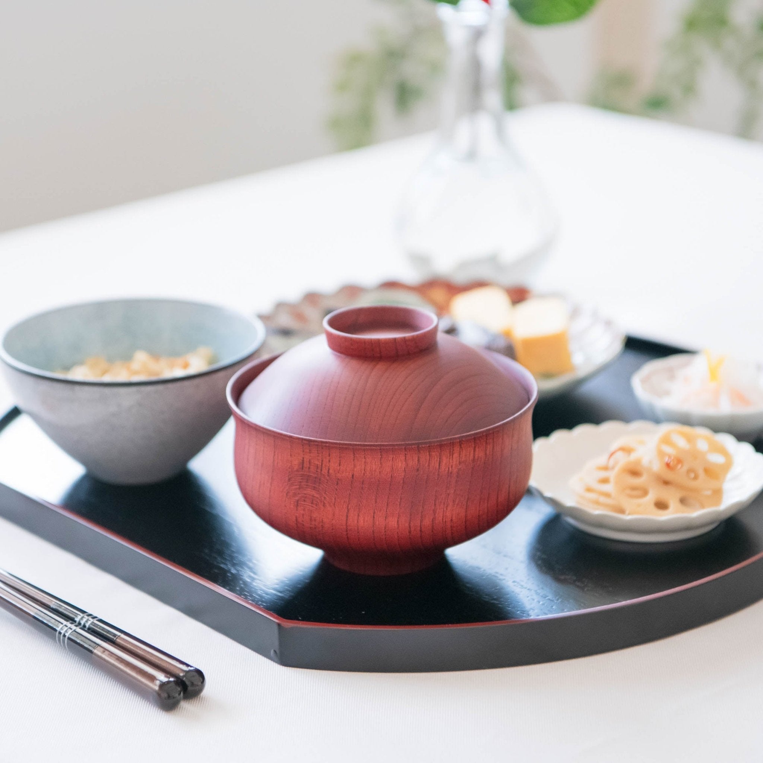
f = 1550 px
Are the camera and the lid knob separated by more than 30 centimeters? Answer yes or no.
Yes
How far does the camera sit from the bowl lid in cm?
59.4 centimeters
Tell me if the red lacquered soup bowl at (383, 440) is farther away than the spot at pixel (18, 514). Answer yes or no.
No
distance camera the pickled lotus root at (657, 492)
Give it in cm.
64.2 centimeters
